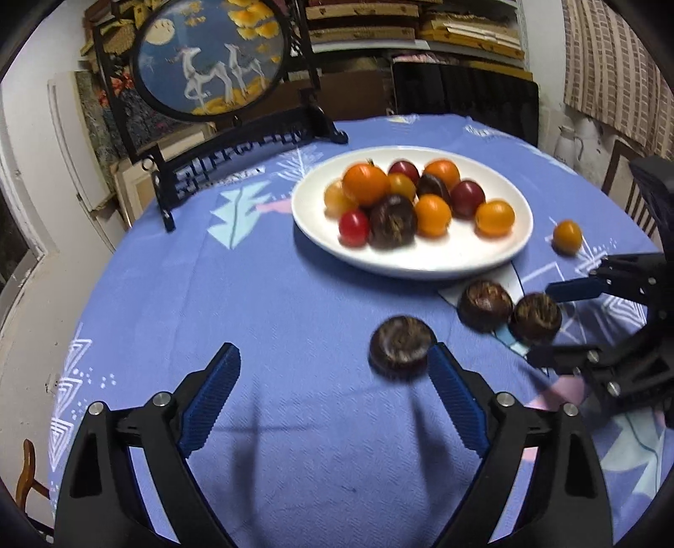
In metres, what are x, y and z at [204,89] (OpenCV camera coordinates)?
(-0.222, -0.323, 0.316)

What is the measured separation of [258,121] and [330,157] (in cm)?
16.1

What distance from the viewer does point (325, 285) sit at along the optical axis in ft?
0.699

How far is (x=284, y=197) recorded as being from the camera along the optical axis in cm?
33.6

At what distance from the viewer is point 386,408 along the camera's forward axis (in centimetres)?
13.6

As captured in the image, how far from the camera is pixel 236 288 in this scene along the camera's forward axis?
0.226 metres

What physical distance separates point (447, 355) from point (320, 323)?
4.22 inches

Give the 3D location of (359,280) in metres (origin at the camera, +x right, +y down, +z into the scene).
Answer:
(0.021, 0.003, 0.211)

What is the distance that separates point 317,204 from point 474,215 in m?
0.167

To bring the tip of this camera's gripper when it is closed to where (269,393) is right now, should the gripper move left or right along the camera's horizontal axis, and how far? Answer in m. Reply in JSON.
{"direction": "left", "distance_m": 0.041}

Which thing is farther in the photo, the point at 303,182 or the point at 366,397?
the point at 303,182

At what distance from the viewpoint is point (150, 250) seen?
0.311 m

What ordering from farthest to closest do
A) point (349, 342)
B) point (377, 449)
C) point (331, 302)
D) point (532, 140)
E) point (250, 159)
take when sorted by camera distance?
point (532, 140) → point (250, 159) → point (331, 302) → point (349, 342) → point (377, 449)

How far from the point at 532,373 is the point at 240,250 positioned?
0.289 metres

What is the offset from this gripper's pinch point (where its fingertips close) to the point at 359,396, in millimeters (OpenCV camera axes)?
(16, 38, 14)

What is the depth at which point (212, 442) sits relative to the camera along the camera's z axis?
5.08 inches

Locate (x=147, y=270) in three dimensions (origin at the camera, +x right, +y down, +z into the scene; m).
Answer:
(-0.242, -0.009, 0.274)

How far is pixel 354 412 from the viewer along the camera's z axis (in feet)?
0.451

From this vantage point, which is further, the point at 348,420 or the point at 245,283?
the point at 245,283

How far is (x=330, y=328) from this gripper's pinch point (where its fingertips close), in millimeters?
53

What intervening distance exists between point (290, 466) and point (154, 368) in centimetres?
14.1

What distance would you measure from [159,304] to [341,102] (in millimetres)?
1179

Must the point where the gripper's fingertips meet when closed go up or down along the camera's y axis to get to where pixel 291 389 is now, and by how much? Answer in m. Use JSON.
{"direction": "down", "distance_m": 0.037}

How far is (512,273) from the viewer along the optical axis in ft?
0.627

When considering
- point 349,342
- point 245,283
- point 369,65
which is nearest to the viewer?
point 349,342

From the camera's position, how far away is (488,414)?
63 millimetres

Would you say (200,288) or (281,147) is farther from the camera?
(281,147)
